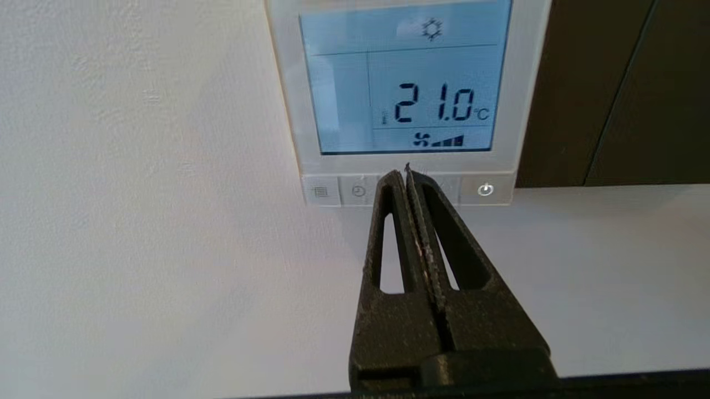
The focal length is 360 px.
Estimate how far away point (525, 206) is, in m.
0.165
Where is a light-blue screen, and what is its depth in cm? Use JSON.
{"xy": [344, 82], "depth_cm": 12.4}
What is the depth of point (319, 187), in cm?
15.0
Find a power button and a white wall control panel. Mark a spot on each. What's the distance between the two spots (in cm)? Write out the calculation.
Power button: pixel (486, 189), depth: about 14.2 cm
White wall control panel: pixel (405, 88), depth: about 12.4 cm
Gap in the image plane: about 4.9 cm
Depth gap = 14.2 - 12.4 = 1.8 cm
Distance = sqrt(gap in the image plane^2 + depth gap^2) = sqrt(4.9^2 + 1.8^2) = 5.2 cm
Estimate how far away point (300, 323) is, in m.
0.224
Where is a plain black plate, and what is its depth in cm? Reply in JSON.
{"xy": [609, 88], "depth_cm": 12.1}
